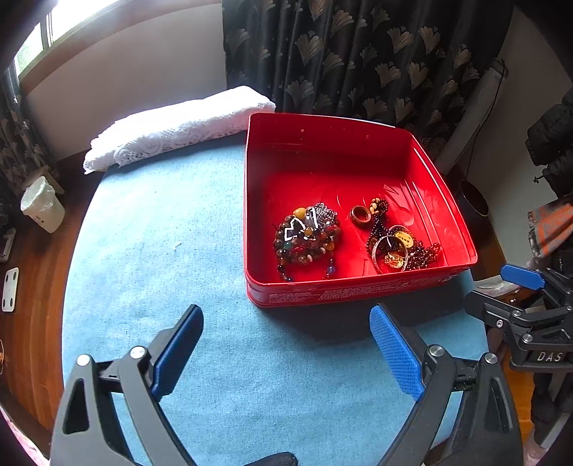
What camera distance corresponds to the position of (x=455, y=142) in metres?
0.78

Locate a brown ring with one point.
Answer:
(361, 214)

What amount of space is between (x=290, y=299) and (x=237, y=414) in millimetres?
120

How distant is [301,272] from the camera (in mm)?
223

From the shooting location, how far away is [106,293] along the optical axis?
0.606 ft

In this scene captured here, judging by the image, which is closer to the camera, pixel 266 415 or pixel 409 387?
pixel 409 387

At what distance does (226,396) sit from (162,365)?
135 millimetres

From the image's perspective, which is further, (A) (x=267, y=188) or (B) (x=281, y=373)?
(A) (x=267, y=188)

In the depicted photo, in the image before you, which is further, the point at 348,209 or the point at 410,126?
the point at 410,126

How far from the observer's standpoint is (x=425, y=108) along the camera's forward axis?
0.79 metres

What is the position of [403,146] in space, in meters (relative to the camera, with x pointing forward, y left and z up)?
(0.293, -0.190, 0.157)

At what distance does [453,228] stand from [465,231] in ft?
0.07

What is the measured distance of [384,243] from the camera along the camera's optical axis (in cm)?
24.2

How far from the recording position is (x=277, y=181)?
0.924 ft

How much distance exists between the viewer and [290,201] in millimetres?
268

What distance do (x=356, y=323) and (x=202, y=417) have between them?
0.18m

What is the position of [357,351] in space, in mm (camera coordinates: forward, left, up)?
(189, -70, -106)

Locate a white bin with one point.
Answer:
[40, 204]

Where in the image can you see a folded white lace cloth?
[179, 126]

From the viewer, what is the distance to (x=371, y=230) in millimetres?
254

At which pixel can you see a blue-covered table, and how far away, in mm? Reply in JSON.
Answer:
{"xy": [162, 233], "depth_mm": 229}

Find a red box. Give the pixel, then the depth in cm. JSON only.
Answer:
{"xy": [358, 143], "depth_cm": 30.3}
